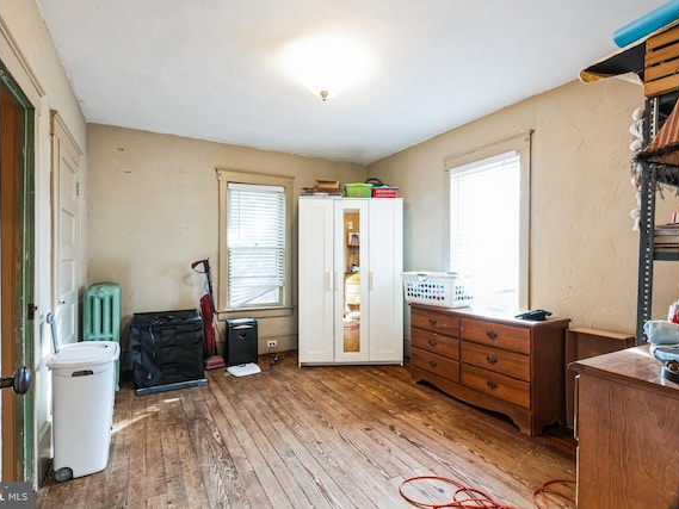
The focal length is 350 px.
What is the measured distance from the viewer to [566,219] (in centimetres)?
271

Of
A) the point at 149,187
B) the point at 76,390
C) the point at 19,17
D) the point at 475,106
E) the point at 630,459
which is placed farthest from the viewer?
the point at 149,187

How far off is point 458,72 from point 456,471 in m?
2.59

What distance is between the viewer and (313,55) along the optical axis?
2.28 metres

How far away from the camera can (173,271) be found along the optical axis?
12.5 feet

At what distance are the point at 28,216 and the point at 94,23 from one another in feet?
3.79

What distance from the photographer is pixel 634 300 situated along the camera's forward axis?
2319mm

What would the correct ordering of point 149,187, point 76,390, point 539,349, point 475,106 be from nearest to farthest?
point 76,390, point 539,349, point 475,106, point 149,187

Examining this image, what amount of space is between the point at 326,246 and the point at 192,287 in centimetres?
156

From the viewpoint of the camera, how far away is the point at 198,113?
324cm

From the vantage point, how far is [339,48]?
87.1 inches

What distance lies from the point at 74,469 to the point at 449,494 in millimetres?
2058

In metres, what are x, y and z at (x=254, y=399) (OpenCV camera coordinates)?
(-0.73, 1.25, 3.02)

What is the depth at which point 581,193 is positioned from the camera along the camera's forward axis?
2.61 meters

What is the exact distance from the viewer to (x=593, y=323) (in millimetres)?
2552

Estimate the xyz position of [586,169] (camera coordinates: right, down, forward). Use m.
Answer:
(1.77, -0.61, 2.58)

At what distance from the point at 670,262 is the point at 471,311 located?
1275 millimetres

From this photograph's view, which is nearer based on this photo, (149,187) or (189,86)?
(189,86)

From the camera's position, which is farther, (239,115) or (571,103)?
(239,115)

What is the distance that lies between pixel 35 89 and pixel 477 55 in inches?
101

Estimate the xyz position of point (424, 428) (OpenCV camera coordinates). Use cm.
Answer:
(61, 126, 256)

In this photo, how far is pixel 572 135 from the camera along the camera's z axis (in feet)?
8.71

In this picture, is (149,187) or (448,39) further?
(149,187)
